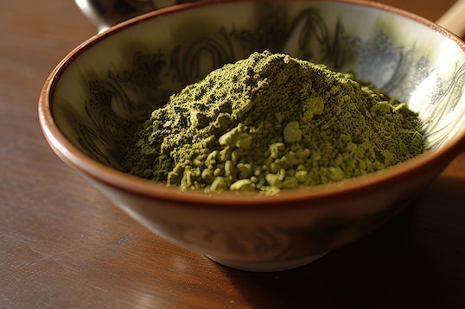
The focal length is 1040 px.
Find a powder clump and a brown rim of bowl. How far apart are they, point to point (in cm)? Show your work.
Powder clump: pixel (273, 129), depth ≈ 29.3 cm
Brown rim of bowl: pixel (256, 200), depth ≈ 25.5 cm
Gap in the image plane ≈ 1.6 cm
Depth gap = 29.3 − 25.5 = 3.8 cm
Distance = √(gap in the image plane² + depth gap²) = √(1.6² + 3.8²) = 4.1 cm
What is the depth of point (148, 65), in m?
0.35
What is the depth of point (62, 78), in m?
0.31
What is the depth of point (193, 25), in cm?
35.1
